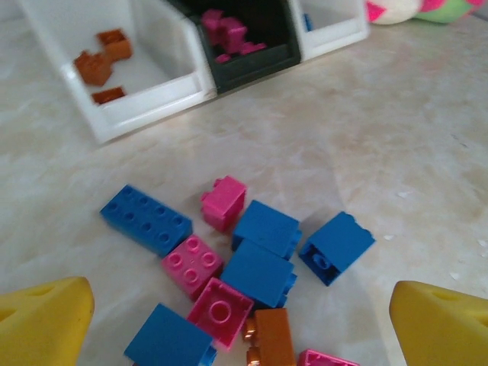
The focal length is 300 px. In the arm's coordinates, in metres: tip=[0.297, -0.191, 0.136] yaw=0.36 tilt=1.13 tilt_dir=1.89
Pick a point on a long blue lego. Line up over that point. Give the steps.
Long blue lego: at (256, 272)
Spot straight below the gripper: (224, 352)
Gap right in the image: about 0.018 m
Gap up in the image: about 0.046 m
Image right, in the arm's axes = (cos(yaw), sin(yaw)) = (cos(0.36), sin(0.36)) = (0.936, 0.352)
Image up, in the arm's axes = (-sin(yaw), cos(yaw)) = (-0.352, 0.936)
Move = gap right * image right + gap up * image up = 0.018 * (0.936, 0.352) + 0.046 * (-0.352, 0.936) = (0.001, 0.049) m
New position = tip + move = (0.297, -0.191) + (0.001, 0.049) = (0.298, -0.142) m
Length of the move = sqrt(0.001^2 + 0.049^2) = 0.049 m
Lined up to begin with (within 0.02 m)? 0.049 >= 0.02, so no
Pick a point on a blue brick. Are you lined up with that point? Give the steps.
Blue brick: at (168, 341)
Spot straight below the gripper: (224, 352)
Gap right in the image: about -0.032 m
Gap up in the image: about 0.003 m
Image right, in the arm's axes = (cos(yaw), sin(yaw)) = (cos(0.36), sin(0.36)) = (0.936, 0.352)
Image up, in the arm's axes = (-sin(yaw), cos(yaw)) = (-0.352, 0.936)
Move = gap right * image right + gap up * image up = -0.032 * (0.936, 0.352) + 0.003 * (-0.352, 0.936) = (-0.031, -0.008) m
New position = tip + move = (0.297, -0.191) + (-0.031, -0.008) = (0.266, -0.199) m
Length of the move = sqrt((-0.031)^2 + (-0.008)^2) = 0.032 m
Lined up (within 0.02 m)? 0.032 >= 0.02, so no
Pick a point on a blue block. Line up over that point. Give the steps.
Blue block: at (146, 220)
Spot straight below the gripper: (224, 352)
Gap right in the image: about -0.060 m
Gap up in the image: about 0.084 m
Image right, in the arm's axes = (cos(yaw), sin(yaw)) = (cos(0.36), sin(0.36)) = (0.936, 0.352)
Image up, in the arm's axes = (-sin(yaw), cos(yaw)) = (-0.352, 0.936)
Move = gap right * image right + gap up * image up = -0.060 * (0.936, 0.352) + 0.084 * (-0.352, 0.936) = (-0.086, 0.058) m
New position = tip + move = (0.297, -0.191) + (-0.086, 0.058) = (0.211, -0.133) m
Length of the move = sqrt((-0.086)^2 + 0.058^2) = 0.104 m
Lined up to begin with (within 0.02 m)? 0.104 >= 0.02, so no
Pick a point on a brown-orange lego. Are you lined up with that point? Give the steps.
Brown-orange lego: at (267, 331)
Spot straight below the gripper: (224, 352)
Gap right in the image: about 0.023 m
Gap up in the image: about 0.011 m
Image right, in the arm's axes = (cos(yaw), sin(yaw)) = (cos(0.36), sin(0.36)) = (0.936, 0.352)
Image up, in the arm's axes = (-sin(yaw), cos(yaw)) = (-0.352, 0.936)
Move = gap right * image right + gap up * image up = 0.023 * (0.936, 0.352) + 0.011 * (-0.352, 0.936) = (0.018, 0.018) m
New position = tip + move = (0.297, -0.191) + (0.018, 0.018) = (0.315, -0.173) m
Length of the move = sqrt(0.018^2 + 0.018^2) = 0.025 m
Lined up (within 0.02 m)? 0.025 >= 0.02, so no
